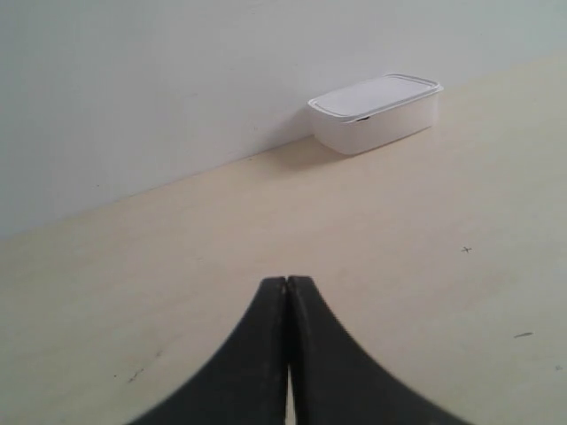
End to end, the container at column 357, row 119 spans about 19.4 cm.
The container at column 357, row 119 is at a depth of 61.2 cm.
